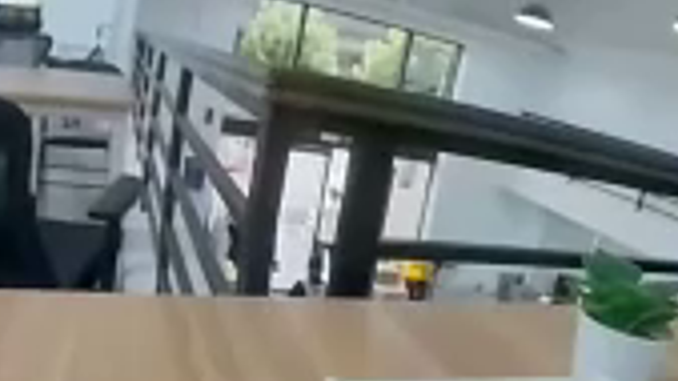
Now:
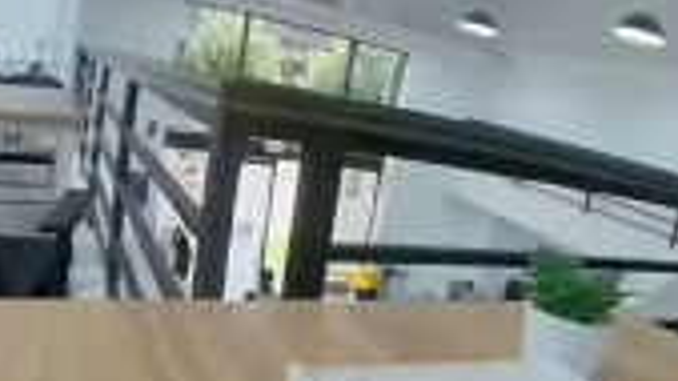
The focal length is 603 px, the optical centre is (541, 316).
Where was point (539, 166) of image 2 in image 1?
[593, 163]
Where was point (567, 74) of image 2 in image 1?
[625, 69]
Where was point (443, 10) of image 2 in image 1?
[500, 2]
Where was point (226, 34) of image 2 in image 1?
[284, 23]
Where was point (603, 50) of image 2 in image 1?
[662, 45]
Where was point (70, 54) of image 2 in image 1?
[128, 40]
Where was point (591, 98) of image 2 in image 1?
[648, 94]
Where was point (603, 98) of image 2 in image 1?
[660, 94]
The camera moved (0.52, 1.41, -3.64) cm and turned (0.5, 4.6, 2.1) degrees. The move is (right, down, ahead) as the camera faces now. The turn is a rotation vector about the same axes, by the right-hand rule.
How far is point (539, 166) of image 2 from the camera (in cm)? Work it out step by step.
In image 1: (593, 163)
Lens distortion: small
With the camera's turn undone = (593, 163) rotated by (-0.5, -4.6, -2.1) degrees = (539, 168)
Disparity in y = 168 - 166 = 2 px, too small to triangulate
Depth: about 119.5 cm
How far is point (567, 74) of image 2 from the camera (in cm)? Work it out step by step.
In image 1: (625, 69)
Lens distortion: too large to triangulate
Depth: about 638.1 cm
